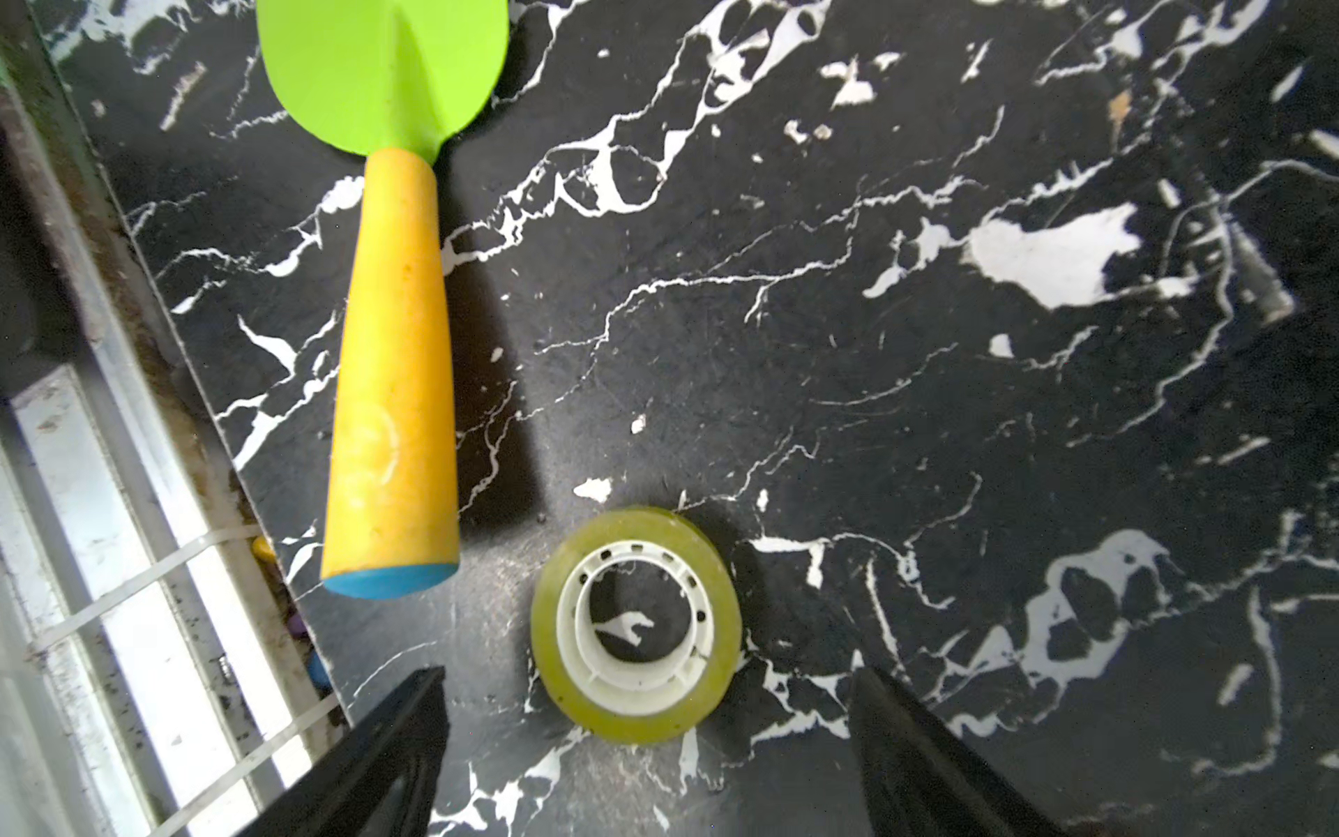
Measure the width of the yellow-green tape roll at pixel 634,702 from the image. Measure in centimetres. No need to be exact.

Approx. 5 centimetres

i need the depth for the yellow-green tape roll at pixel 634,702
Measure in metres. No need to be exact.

Approx. 0.11 metres

